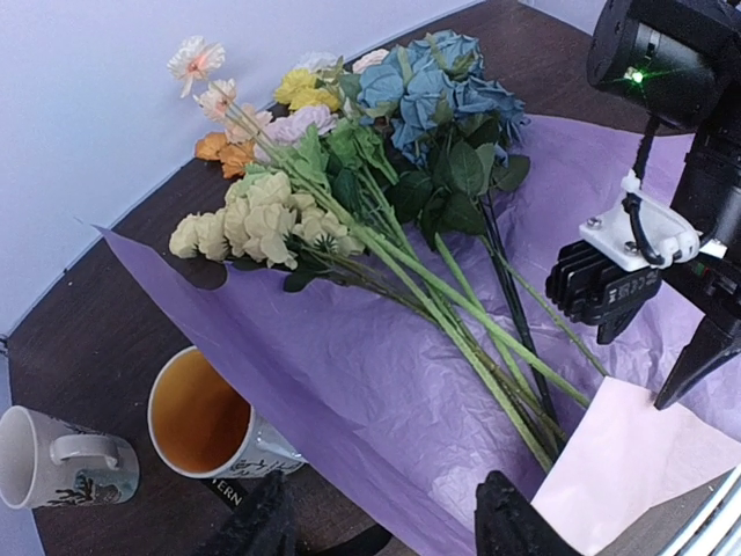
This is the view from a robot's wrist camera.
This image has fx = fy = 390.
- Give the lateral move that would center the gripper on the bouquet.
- left by 1.4 inches
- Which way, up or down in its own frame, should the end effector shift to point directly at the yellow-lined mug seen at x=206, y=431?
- down
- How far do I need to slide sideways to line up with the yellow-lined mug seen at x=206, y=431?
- left by 5.5 inches
